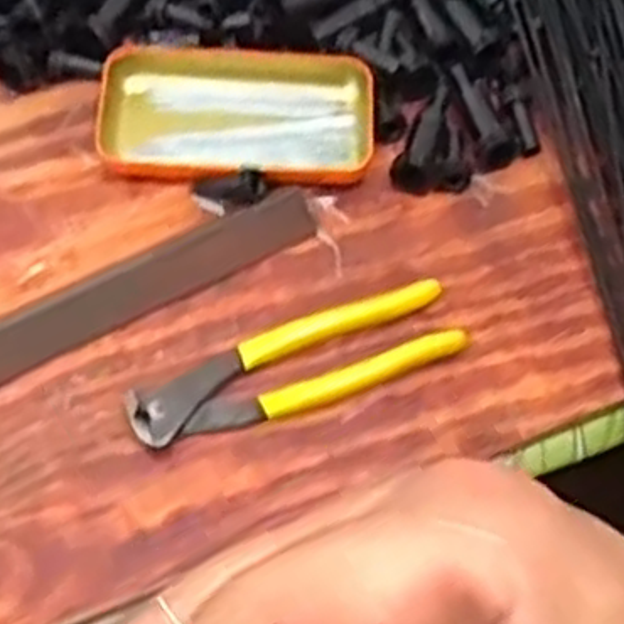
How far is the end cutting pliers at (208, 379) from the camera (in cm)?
49.5
